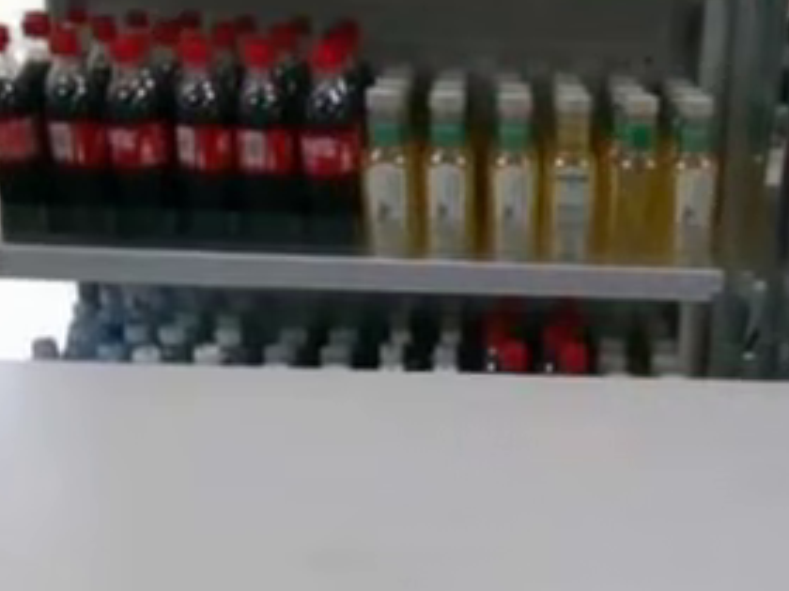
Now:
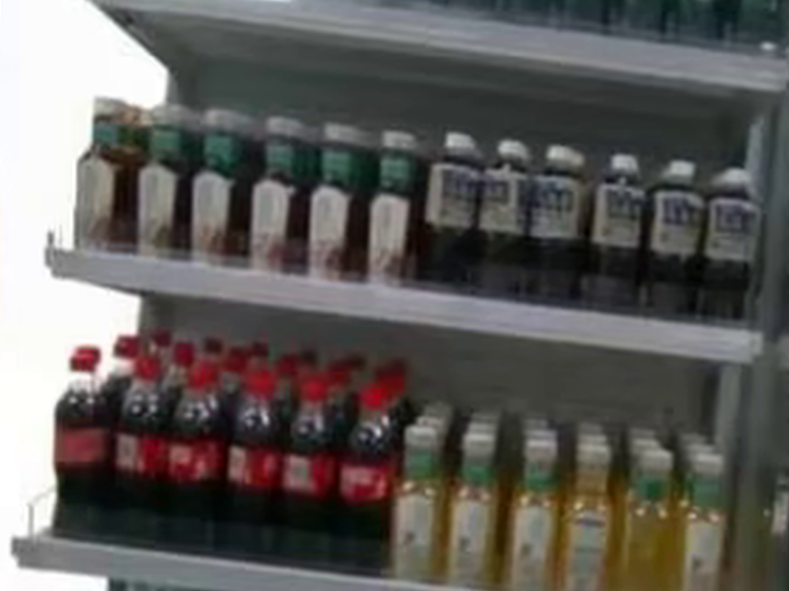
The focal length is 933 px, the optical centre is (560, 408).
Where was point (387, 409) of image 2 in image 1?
[342, 72]
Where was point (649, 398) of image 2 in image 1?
[628, 35]
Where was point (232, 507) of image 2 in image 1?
[189, 193]
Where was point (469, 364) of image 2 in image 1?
[426, 12]
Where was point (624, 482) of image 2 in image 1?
[607, 134]
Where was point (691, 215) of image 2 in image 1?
out of view
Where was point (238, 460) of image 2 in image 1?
[187, 140]
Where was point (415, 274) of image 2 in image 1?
out of view
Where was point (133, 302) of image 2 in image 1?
out of view
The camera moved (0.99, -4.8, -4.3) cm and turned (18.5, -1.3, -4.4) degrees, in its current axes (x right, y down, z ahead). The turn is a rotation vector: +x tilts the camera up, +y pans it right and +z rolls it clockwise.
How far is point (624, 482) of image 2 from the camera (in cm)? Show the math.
Same point in image 1: (607, 134)
Lens distortion: small
Without the rotation = (607, 134) rotated by (-18.5, 1.3, 4.4) degrees = (635, 447)
Parallax in y = 447 - 482 = -35 px
Pixels from centre = 447 - 408 = 39 px
Depth = (focal length * move down - pixels from centre * move ahead) / parallax = (933 * (-4.8) - 39 * (-4.3)) / (-35) = (-4478.4 - (-167.7)) / (-35) = -4310.7 / (-35) = 123.2 cm
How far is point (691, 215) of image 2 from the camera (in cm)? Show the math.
Same point in image 1: out of view, so can't triangulate
Depth: about 117.9 cm
